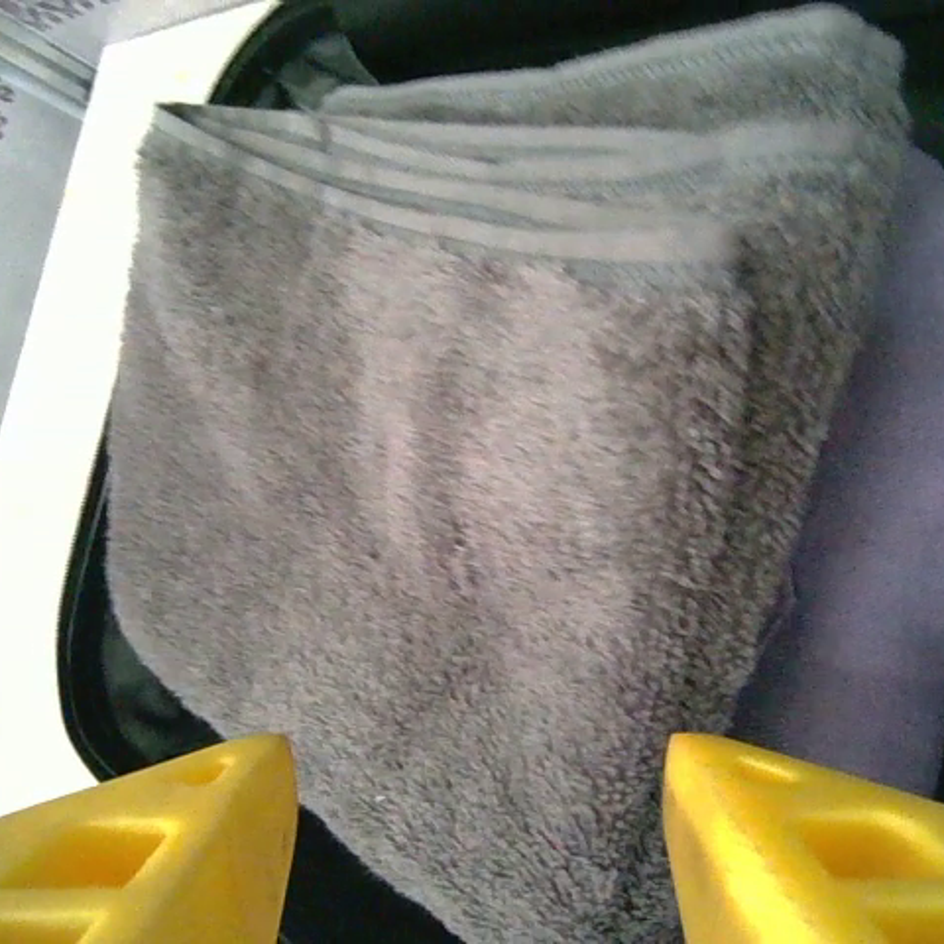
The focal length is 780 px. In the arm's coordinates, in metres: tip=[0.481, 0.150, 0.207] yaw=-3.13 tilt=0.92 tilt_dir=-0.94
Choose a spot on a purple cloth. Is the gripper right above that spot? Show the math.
Purple cloth: pixel (937, 531)
Going straight down, the gripper lands at: (664, 743)
Offset right in the picture: about 0.040 m
Offset up in the picture: about 0.041 m
Picture right, in the arm's axes = (cos(yaw), sin(yaw)) = (cos(-3.13), sin(-3.13)) = (-1.000, -0.012)
Picture up, in the arm's axes = (-sin(yaw), cos(yaw)) = (0.012, -1.000)
Move = offset right * picture right + offset up * picture up = 0.040 * (-1.000, -0.012) + 0.041 * (0.012, -1.000) = (-0.040, -0.041) m
Target = tip + move = (0.481, 0.150) + (-0.040, -0.041) = (0.441, 0.109) m
Distance to move = sqrt((-0.040)^2 + (-0.041)^2) = 0.057 m
Lined up (within 0.02 m)? 0.057 >= 0.02, so no
